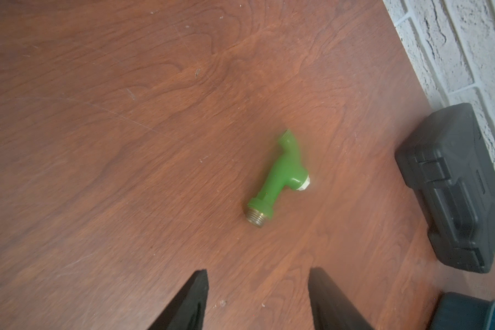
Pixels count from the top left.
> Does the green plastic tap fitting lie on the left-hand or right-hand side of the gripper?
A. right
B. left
A
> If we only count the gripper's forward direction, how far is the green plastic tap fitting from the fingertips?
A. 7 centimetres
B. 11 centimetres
B
